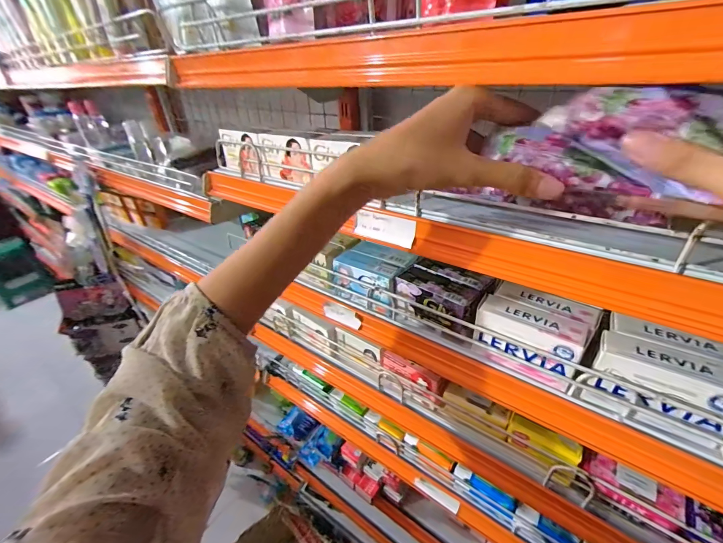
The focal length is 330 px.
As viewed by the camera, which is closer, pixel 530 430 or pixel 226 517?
pixel 530 430

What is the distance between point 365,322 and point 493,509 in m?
0.345

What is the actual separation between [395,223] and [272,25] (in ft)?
0.757

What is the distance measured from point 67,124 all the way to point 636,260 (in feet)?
4.571

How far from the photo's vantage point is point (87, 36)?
1.875ft

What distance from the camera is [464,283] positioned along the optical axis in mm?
378

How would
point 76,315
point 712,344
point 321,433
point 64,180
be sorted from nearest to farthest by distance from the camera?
1. point 712,344
2. point 321,433
3. point 76,315
4. point 64,180

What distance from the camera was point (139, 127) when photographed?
646mm

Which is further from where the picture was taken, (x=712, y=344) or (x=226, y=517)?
(x=226, y=517)

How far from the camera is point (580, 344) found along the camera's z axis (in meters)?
0.288

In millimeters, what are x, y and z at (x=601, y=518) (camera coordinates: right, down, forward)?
(270, 277, 365)

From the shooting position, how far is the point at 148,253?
1.053 m

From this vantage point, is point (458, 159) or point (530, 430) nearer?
point (458, 159)

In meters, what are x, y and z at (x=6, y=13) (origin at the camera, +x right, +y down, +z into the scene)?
(-0.744, -0.540, 0.683)

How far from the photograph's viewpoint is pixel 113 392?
0.818 ft

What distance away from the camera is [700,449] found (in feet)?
0.883

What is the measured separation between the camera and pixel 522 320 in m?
0.314

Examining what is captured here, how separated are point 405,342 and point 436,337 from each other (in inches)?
1.85

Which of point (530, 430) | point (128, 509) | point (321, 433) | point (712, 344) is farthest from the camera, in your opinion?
point (321, 433)

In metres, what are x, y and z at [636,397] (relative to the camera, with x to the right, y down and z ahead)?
(0.232, 0.107, 0.275)

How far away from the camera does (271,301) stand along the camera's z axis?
270mm

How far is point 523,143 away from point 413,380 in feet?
1.158

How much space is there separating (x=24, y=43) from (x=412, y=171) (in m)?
1.067
